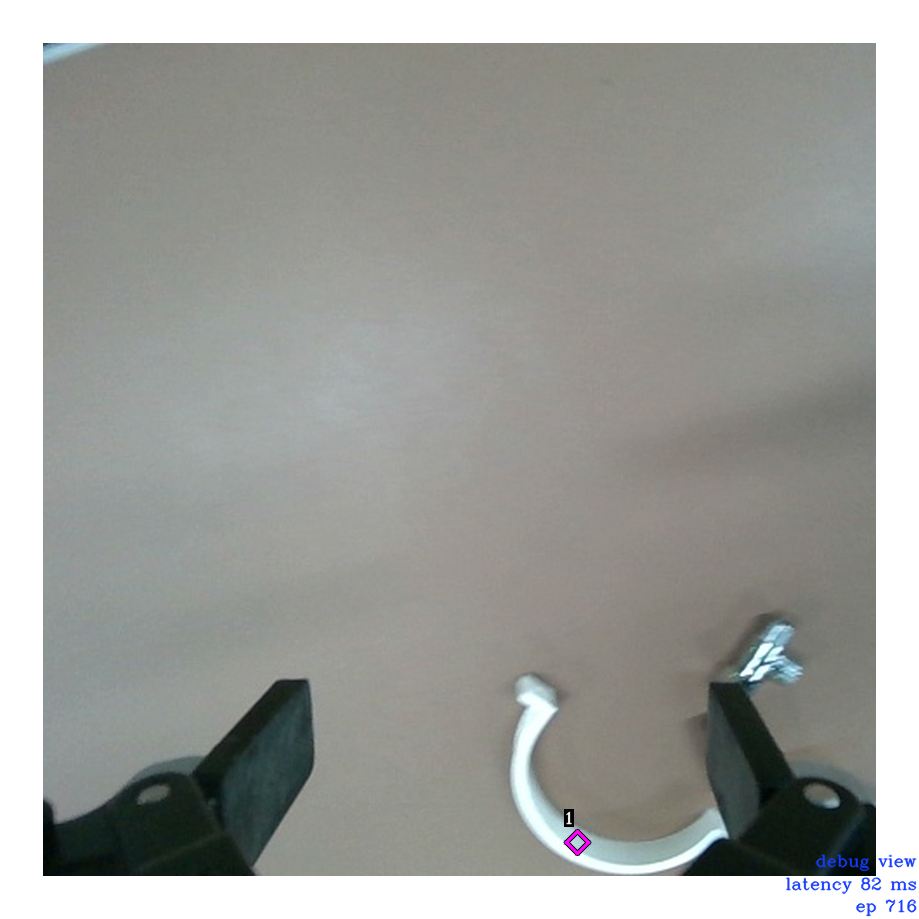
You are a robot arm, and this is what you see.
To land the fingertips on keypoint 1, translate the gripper 28 mm to the right, 248 mm down and 317 mm forward.
